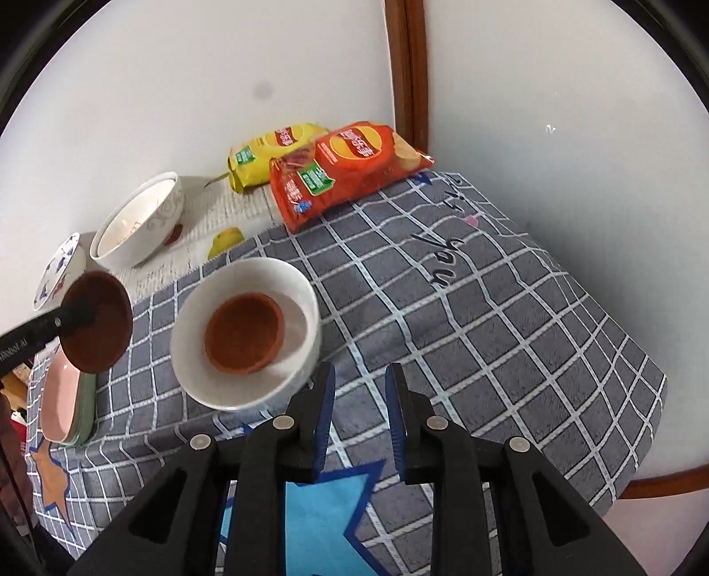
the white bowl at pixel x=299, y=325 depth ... 19.2 centimetres
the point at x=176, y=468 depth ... 5.1 centimetres
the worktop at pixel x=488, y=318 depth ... 21.7 centimetres
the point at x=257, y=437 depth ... 6.8 centimetres
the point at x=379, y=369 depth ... 20.4 centimetres
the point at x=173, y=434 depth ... 17.3 centimetres
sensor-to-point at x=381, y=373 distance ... 20.2 centimetres
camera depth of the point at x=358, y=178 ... 29.0 centimetres
